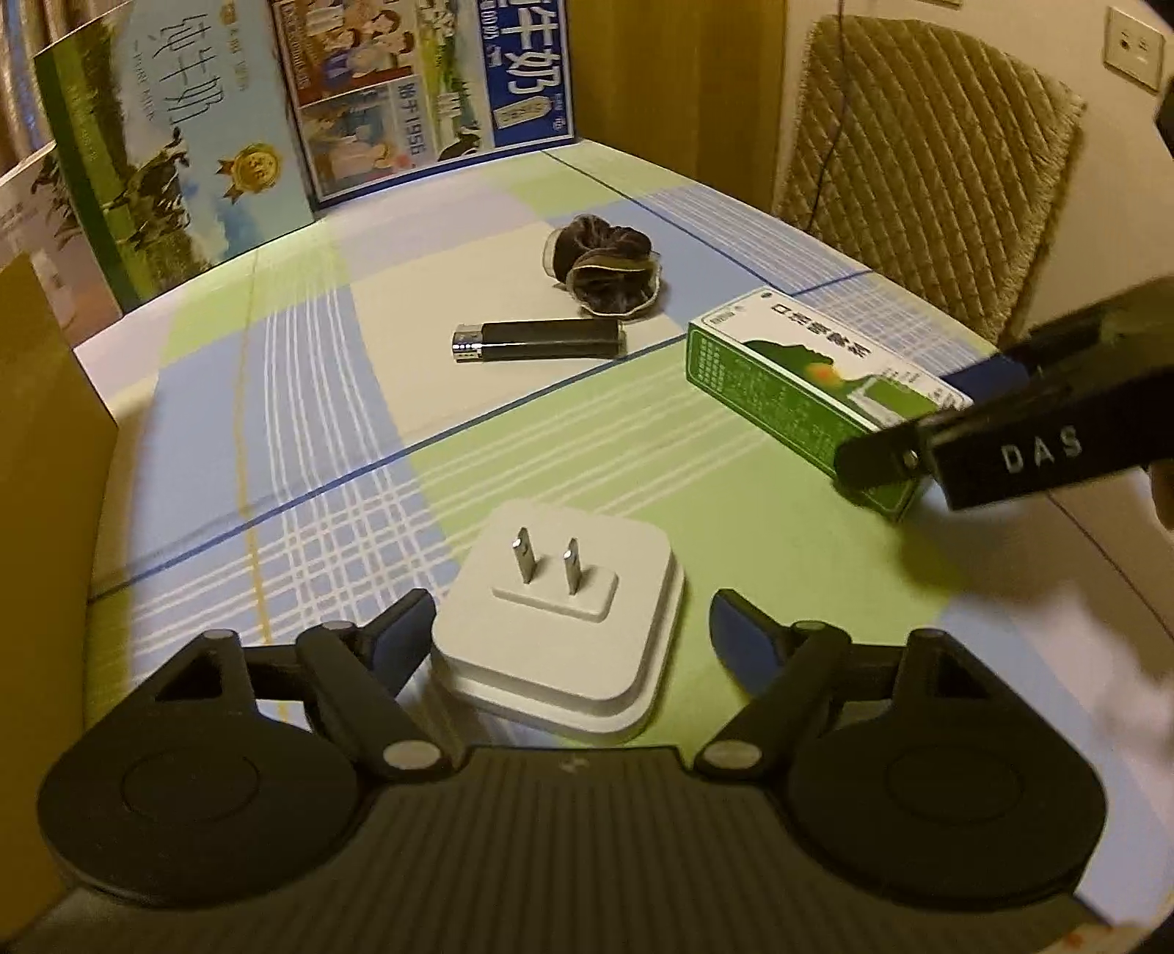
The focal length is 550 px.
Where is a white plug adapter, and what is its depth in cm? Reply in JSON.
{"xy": [624, 580], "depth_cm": 13.9}
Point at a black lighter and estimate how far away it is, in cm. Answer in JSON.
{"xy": [540, 342], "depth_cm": 25.1}
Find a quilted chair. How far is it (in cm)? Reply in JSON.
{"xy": [932, 169], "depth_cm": 52.4}
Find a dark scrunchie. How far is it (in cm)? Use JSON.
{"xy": [606, 268], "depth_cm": 25.8}
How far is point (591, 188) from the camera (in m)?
0.415
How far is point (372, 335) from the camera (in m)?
0.283
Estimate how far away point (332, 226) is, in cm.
41.0
